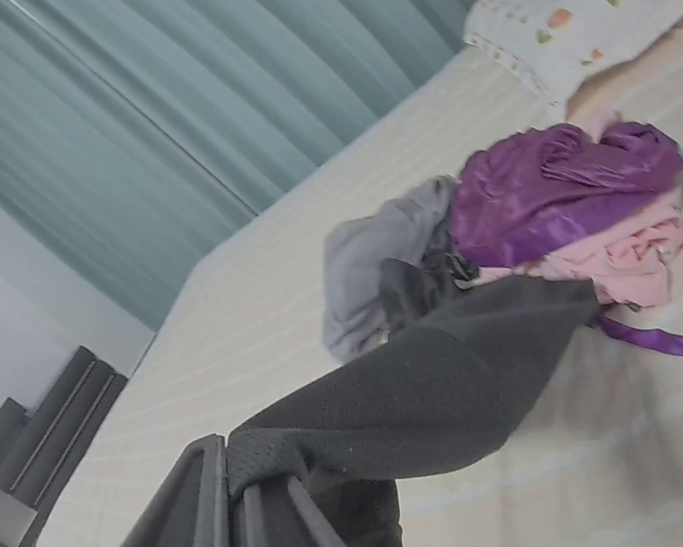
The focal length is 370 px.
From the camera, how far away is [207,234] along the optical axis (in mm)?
1992

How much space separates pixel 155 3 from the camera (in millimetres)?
1172

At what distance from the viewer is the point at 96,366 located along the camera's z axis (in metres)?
2.287

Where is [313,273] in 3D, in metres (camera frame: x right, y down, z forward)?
(-0.062, 0.000, 0.838)

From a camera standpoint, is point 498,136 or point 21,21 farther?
point 21,21

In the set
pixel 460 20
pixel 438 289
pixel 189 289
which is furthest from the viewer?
pixel 189 289

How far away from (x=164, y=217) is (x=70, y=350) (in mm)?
1483

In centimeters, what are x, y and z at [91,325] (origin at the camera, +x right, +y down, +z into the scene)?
(-188.3, 43.4, 235.4)

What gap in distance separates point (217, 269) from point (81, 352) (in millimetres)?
1746

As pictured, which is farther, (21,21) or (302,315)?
(21,21)

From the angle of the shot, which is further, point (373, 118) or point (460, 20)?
point (373, 118)

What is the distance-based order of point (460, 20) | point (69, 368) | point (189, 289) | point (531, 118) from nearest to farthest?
point (531, 118)
point (460, 20)
point (189, 289)
point (69, 368)

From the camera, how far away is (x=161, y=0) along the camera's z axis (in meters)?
1.165

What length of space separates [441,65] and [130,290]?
8.047 ft

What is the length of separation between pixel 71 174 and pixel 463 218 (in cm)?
224.5

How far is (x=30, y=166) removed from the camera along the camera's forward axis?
172.9 centimetres

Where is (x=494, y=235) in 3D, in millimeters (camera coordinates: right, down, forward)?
(181, -41, 437)

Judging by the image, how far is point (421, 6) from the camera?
1.221m

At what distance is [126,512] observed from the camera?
62.3cm

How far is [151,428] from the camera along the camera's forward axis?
83.3 cm

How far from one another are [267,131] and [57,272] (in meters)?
2.060

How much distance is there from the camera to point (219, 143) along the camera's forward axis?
1.621 meters

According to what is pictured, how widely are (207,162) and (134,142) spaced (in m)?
0.425
